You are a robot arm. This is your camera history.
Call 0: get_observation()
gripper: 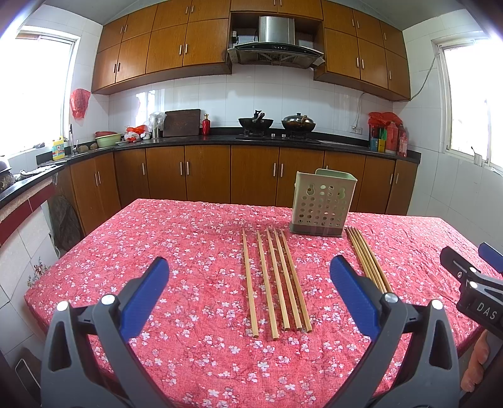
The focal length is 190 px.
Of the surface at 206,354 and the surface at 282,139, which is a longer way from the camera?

The surface at 282,139

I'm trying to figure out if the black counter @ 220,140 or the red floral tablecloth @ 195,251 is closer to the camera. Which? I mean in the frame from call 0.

The red floral tablecloth

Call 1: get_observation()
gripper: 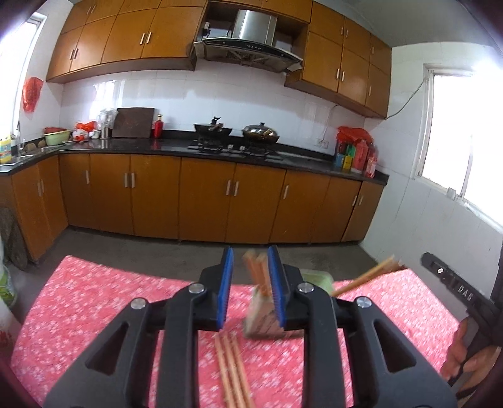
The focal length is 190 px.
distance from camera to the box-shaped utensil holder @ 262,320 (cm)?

About 27.1 centimeters

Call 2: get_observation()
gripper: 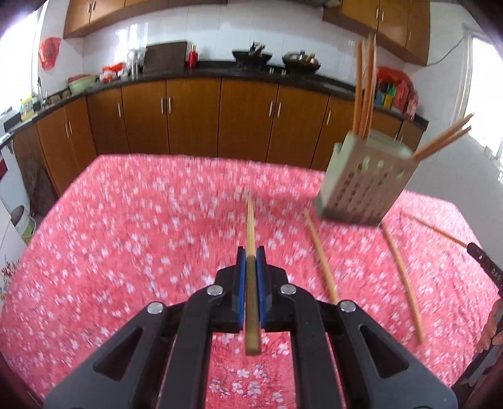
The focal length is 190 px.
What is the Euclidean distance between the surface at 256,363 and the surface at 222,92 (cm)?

About 129.5 centimeters

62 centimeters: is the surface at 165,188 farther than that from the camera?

No

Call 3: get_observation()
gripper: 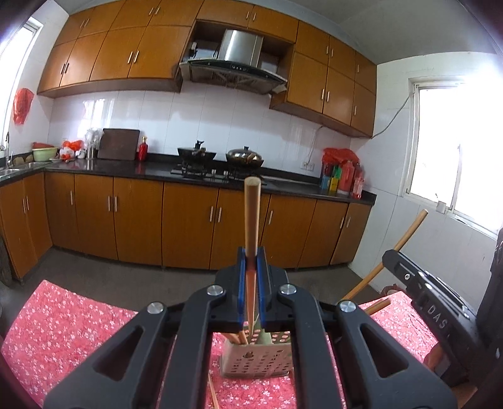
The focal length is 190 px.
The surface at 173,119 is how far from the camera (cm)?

About 150.5 centimeters

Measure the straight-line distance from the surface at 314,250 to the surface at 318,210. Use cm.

About 39.1 centimeters

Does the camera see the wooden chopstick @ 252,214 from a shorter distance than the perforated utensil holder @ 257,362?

Yes

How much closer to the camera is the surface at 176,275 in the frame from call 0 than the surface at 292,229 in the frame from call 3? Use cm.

122.1 centimeters

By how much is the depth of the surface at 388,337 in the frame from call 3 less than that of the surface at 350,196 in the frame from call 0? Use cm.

32.4 centimeters

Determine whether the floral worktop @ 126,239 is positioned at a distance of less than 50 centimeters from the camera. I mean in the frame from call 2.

Yes

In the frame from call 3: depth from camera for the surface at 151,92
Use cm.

About 136.9 centimeters

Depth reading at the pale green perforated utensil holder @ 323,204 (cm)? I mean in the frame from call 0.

About 38.5 centimeters

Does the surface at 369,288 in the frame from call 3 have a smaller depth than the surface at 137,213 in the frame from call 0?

No

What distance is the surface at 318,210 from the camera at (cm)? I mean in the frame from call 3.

About 150.9 centimeters

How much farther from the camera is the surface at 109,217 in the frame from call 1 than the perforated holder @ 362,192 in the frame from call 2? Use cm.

97.4 centimeters

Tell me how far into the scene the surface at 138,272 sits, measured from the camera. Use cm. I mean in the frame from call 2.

About 18.1 centimeters

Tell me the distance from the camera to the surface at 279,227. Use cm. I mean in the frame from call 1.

About 156.2 centimeters

